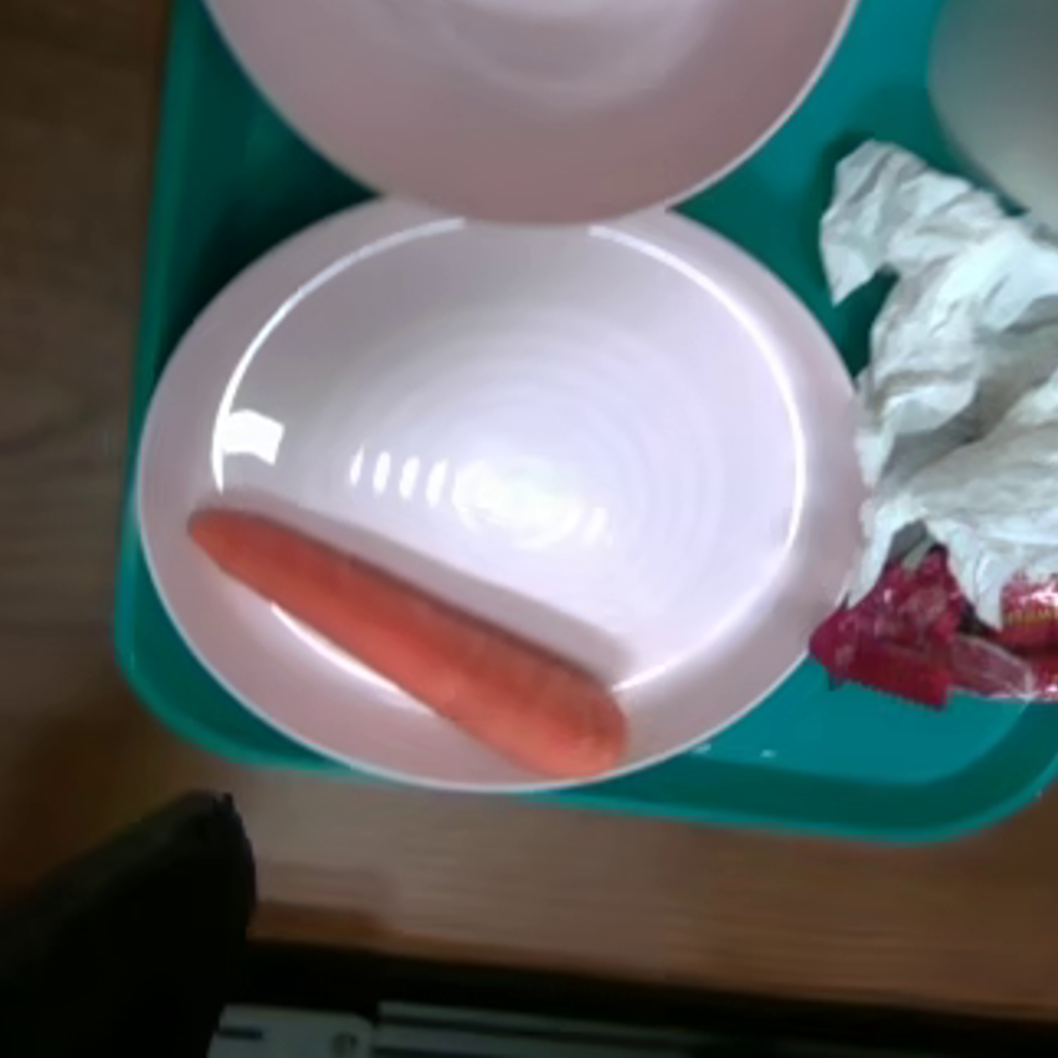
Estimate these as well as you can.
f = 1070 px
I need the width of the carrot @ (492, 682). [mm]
26 mm.
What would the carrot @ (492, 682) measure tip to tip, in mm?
139 mm.
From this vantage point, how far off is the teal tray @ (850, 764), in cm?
37.0 cm.
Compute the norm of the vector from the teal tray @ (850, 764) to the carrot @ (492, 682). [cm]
13.8 cm.
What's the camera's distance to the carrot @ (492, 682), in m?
0.302 m.
